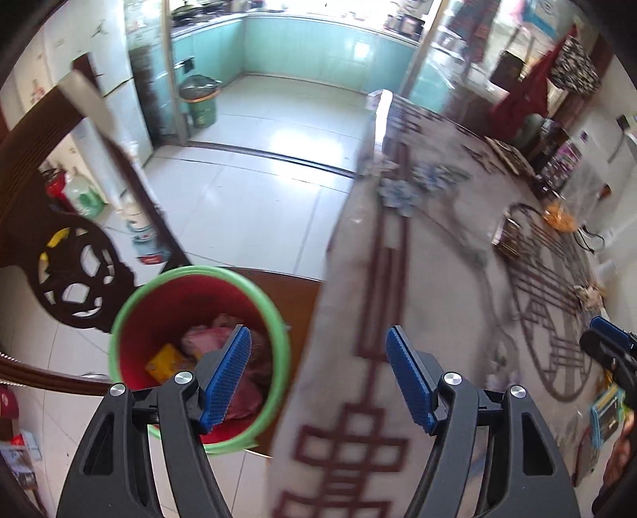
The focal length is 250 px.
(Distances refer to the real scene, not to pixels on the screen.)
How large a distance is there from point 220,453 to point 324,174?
136.6cm

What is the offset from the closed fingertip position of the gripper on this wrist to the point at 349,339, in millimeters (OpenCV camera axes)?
(28, 29, 83)

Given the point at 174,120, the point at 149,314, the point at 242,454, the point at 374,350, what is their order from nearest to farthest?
the point at 374,350
the point at 149,314
the point at 242,454
the point at 174,120

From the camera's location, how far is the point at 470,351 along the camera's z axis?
0.737ft

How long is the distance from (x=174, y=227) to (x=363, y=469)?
4.028 feet

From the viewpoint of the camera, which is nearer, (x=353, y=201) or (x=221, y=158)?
(x=353, y=201)

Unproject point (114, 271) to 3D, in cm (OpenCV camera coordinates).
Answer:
(-35.0, 0.5, 31.0)

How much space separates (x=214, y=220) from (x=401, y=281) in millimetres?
1069

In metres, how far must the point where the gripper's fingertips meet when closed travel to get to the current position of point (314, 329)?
0.112

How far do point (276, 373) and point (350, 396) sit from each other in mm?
94

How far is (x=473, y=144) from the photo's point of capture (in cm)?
44.9

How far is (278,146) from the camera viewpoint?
140.2 centimetres

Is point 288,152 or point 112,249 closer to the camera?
point 112,249

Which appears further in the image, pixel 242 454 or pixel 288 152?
pixel 288 152

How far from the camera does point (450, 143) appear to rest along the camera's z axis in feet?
1.369

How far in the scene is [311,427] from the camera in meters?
0.177

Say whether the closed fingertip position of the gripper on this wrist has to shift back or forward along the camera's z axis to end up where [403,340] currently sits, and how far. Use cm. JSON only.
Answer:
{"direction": "back", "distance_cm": 3.1}

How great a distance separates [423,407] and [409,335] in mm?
164

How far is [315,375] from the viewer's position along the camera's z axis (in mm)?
206

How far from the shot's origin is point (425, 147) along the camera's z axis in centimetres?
38.0

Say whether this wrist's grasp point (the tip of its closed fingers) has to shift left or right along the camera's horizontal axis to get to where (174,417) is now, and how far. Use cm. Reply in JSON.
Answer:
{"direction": "left", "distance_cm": 4.2}

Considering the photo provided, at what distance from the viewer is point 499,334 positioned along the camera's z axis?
0.240 m

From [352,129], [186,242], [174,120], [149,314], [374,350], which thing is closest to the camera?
[374,350]

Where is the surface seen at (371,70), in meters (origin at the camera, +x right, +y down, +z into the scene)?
(0.496, -1.870, 1.711)

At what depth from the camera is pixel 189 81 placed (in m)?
1.159

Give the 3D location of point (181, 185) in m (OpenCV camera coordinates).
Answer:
(-0.773, -0.464, 1.166)

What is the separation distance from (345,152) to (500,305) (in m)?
1.455
